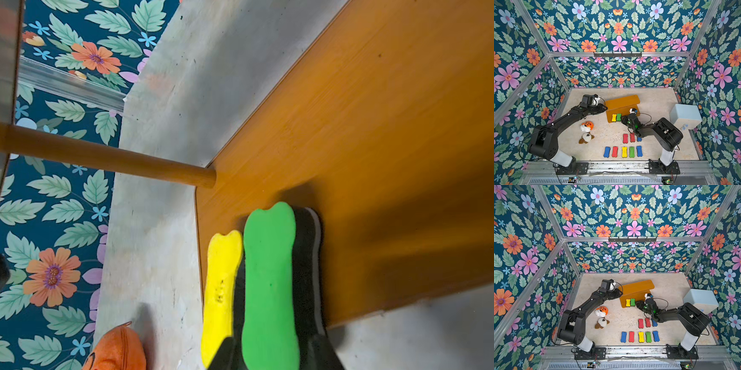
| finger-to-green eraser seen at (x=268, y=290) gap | 3.6 centimetres. |
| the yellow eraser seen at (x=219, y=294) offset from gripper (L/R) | Left: 2.6 centimetres. |
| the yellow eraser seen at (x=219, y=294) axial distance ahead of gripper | 5.6 centimetres. |
